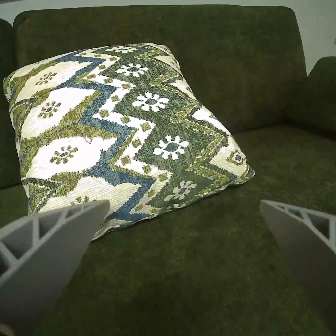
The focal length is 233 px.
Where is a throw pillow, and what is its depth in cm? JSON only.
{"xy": [123, 131], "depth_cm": 35.8}
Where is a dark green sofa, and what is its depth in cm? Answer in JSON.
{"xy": [193, 284], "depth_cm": 30.7}
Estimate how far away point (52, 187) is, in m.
0.310
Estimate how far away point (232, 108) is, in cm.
75.6
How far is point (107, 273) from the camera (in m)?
0.320
